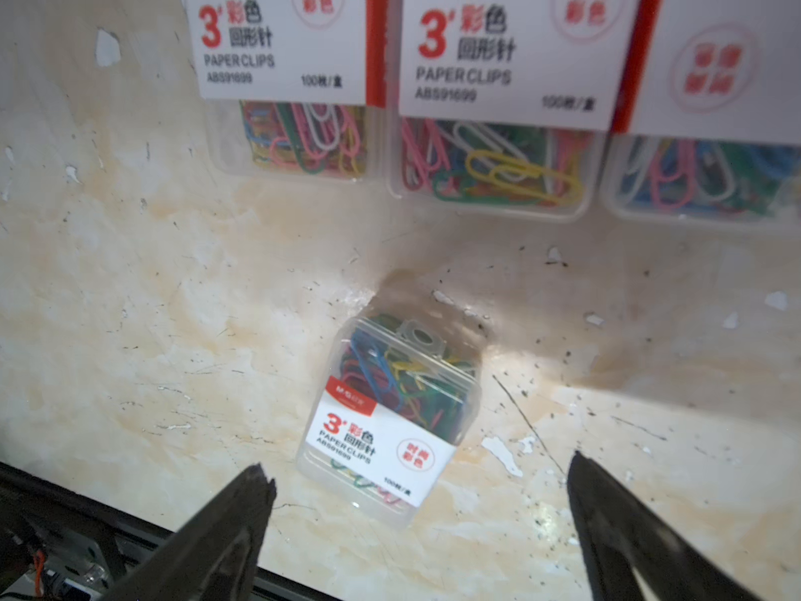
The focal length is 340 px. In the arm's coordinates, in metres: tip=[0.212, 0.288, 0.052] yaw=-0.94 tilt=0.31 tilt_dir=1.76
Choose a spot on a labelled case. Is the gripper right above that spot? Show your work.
Labelled case: pixel (672, 180)
Going straight down, the gripper lands at: (436, 435)
Error right in the image: about 0.052 m
Error up in the image: about 0.076 m
Image right, in the arm's axes = (cos(yaw), sin(yaw)) = (cos(-0.94), sin(-0.94)) = (0.590, -0.808)
Image up, in the arm's axes = (-sin(yaw), cos(yaw)) = (0.808, 0.590)
Move = error right * image right + error up * image up = 0.052 * (0.590, -0.808) + 0.076 * (0.808, 0.590) = (0.092, 0.003) m
Goal = tip + move = (0.212, 0.288) + (0.092, 0.003) = (0.304, 0.291) m
Length of the move = sqrt(0.092^2 + 0.003^2) = 0.092 m
Lined up (within 0.02 m)? 0.092 >= 0.02, so no
